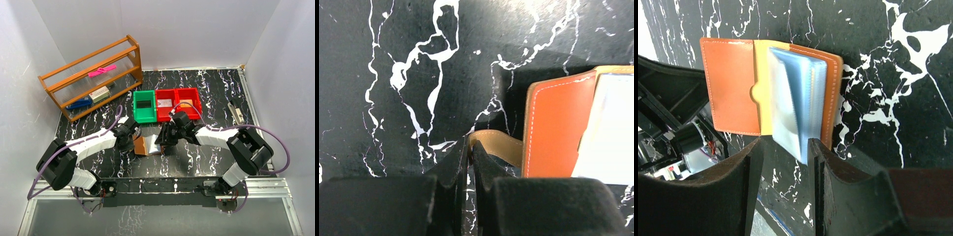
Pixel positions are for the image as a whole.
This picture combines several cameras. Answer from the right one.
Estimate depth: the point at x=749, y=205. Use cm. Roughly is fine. 10
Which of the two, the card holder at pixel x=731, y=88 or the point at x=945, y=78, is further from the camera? card holder at pixel x=731, y=88
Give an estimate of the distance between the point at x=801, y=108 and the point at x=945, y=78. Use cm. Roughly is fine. 9
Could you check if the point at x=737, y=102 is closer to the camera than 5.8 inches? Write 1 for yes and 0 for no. 0
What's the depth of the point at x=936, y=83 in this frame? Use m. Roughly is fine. 0.10
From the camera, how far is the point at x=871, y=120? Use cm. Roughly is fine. 14
